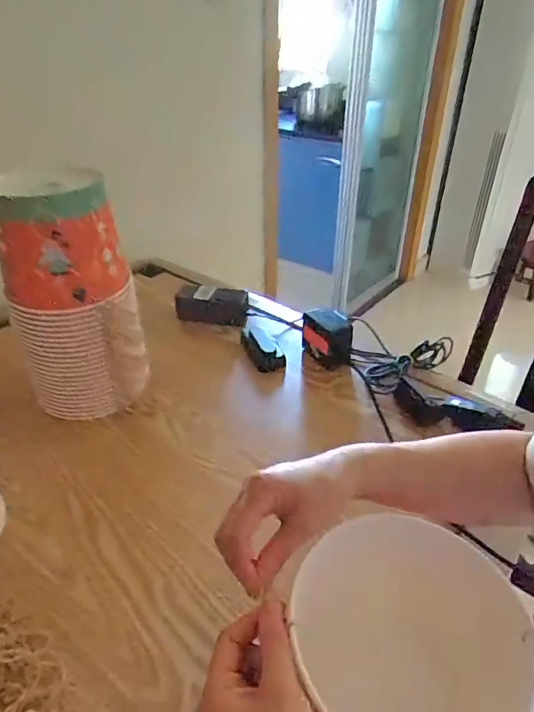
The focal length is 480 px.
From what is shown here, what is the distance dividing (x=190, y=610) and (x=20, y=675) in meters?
0.14

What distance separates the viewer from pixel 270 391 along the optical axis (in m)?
0.71

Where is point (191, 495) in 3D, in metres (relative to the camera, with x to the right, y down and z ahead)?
(-0.088, 0.163, 0.562)

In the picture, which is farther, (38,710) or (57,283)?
(57,283)

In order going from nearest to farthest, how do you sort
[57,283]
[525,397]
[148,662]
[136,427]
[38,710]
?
[38,710], [148,662], [57,283], [136,427], [525,397]

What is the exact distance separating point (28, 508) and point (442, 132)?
2022 millimetres

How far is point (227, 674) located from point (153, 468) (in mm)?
329

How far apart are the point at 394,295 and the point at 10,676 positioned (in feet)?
8.27

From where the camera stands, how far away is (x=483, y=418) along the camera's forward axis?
2.086 ft

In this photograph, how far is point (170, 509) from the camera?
0.54 m

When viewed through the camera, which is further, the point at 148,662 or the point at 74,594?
the point at 74,594

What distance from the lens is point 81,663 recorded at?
16.10 inches

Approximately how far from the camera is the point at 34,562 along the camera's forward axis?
1.616 ft

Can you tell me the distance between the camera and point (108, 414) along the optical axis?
665 mm

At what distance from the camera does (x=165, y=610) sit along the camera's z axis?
1.487ft

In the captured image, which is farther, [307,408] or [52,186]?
[307,408]

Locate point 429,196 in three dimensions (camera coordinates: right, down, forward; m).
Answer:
(0.762, -0.746, 2.248)

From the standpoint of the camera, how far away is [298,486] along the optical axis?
0.36 meters

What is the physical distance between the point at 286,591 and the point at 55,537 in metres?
0.30

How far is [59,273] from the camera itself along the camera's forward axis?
54.3 cm

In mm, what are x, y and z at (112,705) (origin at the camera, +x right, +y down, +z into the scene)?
(-124, 281, 386)

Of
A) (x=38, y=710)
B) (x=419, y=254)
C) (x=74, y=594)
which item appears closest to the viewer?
(x=38, y=710)

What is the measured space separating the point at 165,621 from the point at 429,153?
2.17 metres
